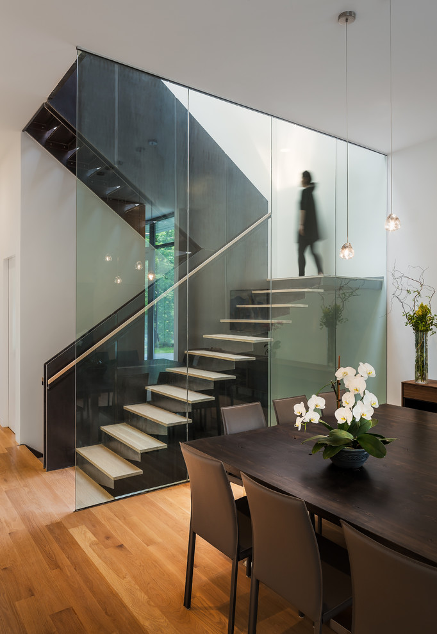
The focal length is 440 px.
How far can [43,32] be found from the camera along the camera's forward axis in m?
2.95

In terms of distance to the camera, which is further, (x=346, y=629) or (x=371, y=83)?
(x=371, y=83)

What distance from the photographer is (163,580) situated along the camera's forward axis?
240 cm

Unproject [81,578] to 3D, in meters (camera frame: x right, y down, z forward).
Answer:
(-0.76, 1.45, 2.42)

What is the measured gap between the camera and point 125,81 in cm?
343

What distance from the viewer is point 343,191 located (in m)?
5.08

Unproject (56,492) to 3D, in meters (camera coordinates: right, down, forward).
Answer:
(-1.34, 1.45, 3.62)

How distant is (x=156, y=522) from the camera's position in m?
3.07

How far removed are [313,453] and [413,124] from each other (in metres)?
3.89

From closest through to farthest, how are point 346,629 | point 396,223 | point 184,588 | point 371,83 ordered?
point 346,629
point 184,588
point 396,223
point 371,83

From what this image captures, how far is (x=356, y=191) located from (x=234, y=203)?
1.87 m

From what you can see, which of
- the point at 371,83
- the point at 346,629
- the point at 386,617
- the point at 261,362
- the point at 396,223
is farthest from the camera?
the point at 261,362

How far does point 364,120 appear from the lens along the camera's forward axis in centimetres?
444

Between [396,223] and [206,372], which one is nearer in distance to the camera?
[396,223]

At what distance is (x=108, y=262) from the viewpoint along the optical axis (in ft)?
11.1

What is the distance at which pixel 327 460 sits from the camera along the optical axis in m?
2.23

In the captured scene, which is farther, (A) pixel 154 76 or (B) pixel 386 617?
(A) pixel 154 76

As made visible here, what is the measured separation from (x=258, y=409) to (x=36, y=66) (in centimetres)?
309

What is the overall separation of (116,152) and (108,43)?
72 centimetres

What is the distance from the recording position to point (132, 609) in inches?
85.3

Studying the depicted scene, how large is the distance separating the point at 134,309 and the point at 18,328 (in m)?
1.93

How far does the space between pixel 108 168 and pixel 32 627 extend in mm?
2886

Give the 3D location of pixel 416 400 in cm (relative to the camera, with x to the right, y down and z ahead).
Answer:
(213, 90, 470)
